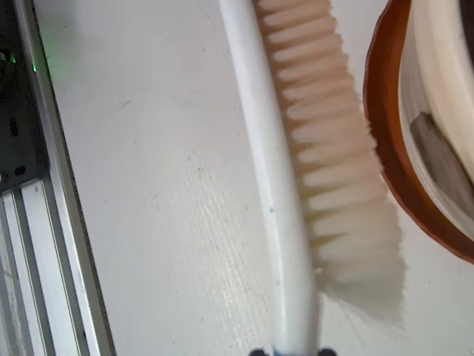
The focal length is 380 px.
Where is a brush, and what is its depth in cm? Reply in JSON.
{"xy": [328, 209], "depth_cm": 8.6}
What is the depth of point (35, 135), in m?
0.317
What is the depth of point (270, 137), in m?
0.087
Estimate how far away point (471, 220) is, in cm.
12.6
